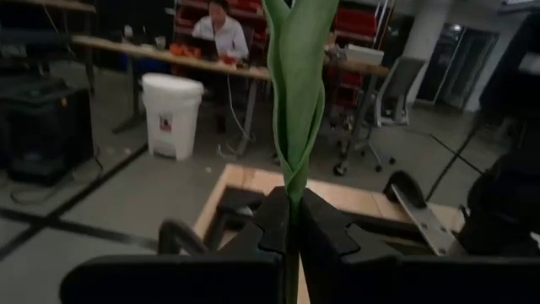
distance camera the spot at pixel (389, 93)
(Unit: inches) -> 100.6in.
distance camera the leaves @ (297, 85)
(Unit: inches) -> 3.8in.
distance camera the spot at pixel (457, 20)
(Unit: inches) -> 175.7in.
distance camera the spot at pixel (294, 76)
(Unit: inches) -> 3.8in.
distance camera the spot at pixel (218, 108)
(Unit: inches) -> 112.3in.
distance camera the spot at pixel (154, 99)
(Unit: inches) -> 76.4in.
